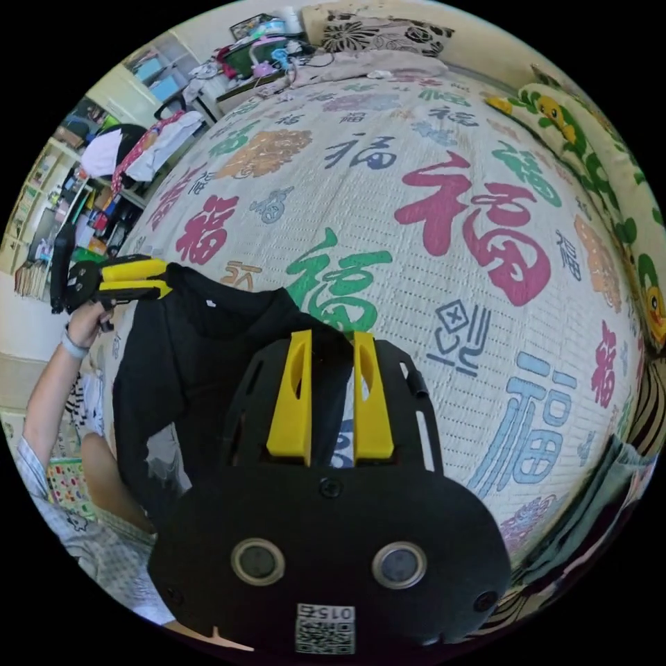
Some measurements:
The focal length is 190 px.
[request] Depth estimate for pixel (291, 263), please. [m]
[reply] 0.199 metres.
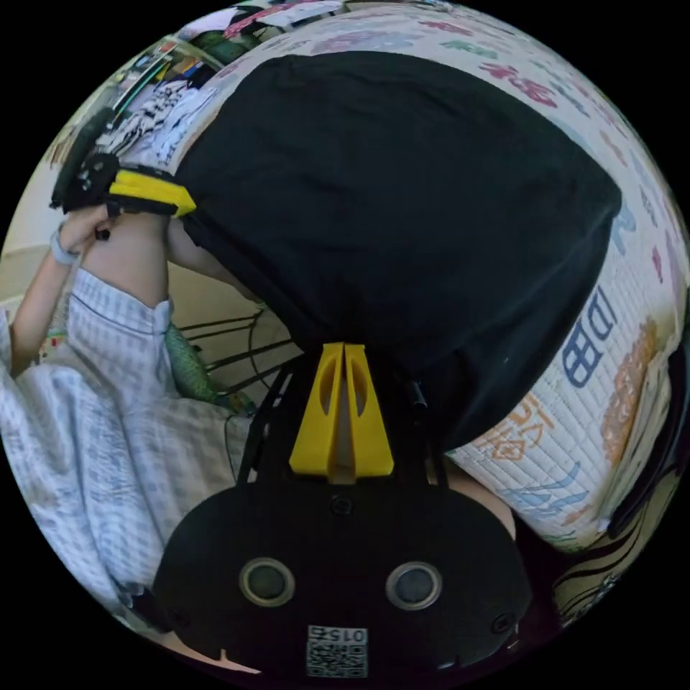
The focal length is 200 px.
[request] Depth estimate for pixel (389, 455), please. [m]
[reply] 0.061 metres.
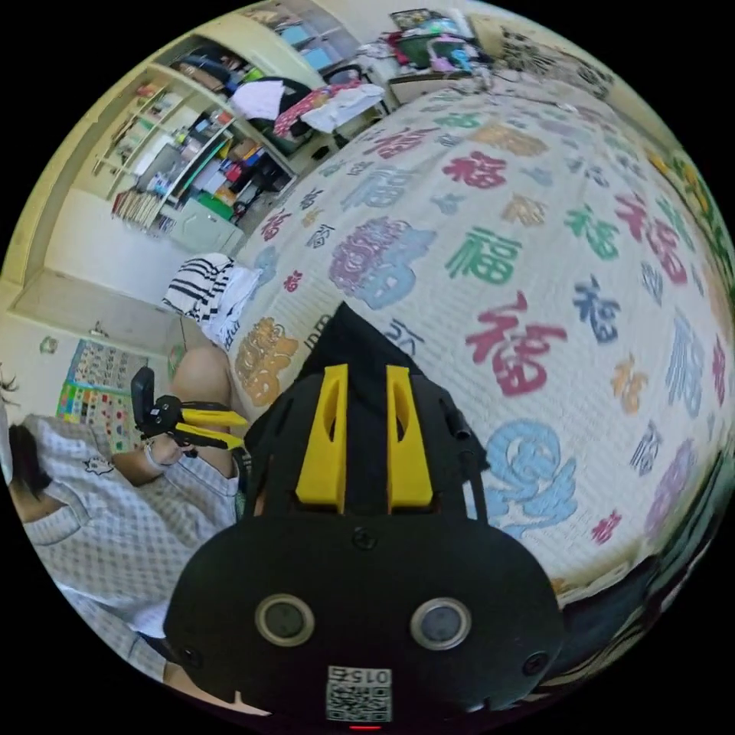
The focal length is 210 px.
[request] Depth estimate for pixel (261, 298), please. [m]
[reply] 0.459 metres.
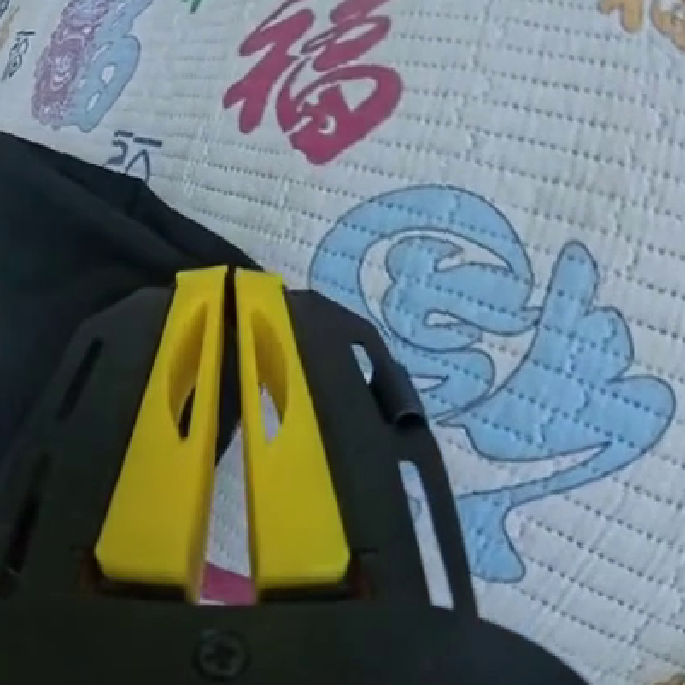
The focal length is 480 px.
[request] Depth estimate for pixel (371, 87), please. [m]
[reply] 0.210 metres.
